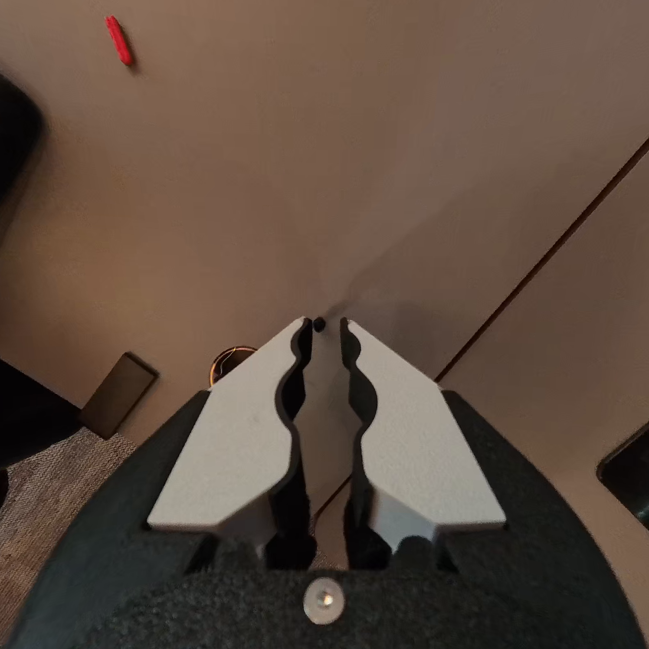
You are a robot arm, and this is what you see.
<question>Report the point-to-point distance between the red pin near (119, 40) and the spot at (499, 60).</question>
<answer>0.153 meters</answer>
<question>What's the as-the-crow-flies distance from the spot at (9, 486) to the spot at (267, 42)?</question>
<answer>1.270 meters</answer>
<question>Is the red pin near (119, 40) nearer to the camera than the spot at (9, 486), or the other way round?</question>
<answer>the red pin near (119, 40)</answer>
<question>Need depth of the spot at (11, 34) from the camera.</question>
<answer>0.155 meters</answer>
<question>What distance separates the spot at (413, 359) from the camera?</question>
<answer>0.175 meters</answer>
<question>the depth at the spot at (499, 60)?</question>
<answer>0.157 meters</answer>
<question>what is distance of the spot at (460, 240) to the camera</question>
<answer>0.167 meters</answer>
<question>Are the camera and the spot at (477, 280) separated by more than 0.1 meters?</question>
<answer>yes</answer>
